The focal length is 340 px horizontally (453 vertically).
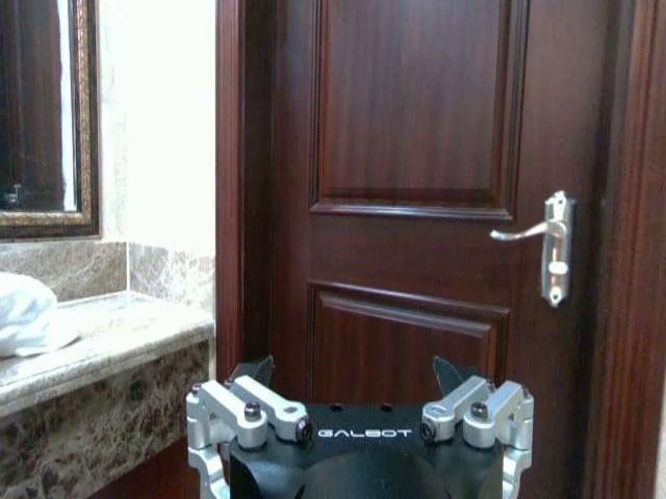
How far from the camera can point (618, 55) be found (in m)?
0.47

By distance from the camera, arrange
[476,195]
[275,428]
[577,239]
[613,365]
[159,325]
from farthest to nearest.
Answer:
[159,325]
[476,195]
[577,239]
[613,365]
[275,428]

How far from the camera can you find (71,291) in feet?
2.71

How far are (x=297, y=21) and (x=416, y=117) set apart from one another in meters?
0.34

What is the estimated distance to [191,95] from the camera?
32.90 inches

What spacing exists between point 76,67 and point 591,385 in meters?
1.15

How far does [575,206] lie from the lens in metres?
0.54

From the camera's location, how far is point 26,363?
533 mm

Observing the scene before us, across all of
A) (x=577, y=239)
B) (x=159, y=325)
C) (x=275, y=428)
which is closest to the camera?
(x=275, y=428)

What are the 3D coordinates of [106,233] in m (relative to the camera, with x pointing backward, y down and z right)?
(-0.898, -0.039, -0.618)

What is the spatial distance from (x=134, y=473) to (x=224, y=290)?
32.7 cm

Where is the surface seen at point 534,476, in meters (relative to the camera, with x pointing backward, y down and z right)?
(-0.589, 0.294, 0.343)

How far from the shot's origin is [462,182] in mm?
627

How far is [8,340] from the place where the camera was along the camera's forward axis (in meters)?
0.53

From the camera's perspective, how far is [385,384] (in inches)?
28.19

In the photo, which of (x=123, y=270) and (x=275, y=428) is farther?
(x=123, y=270)

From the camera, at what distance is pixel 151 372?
675mm

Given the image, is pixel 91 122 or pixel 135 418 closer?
pixel 135 418

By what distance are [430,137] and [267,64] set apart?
15.83 inches

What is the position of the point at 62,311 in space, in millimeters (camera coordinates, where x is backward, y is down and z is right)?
(-770, 101, -631)

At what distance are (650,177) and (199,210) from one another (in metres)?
0.83

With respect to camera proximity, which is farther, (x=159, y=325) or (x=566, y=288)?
(x=159, y=325)

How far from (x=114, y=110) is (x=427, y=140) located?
837mm
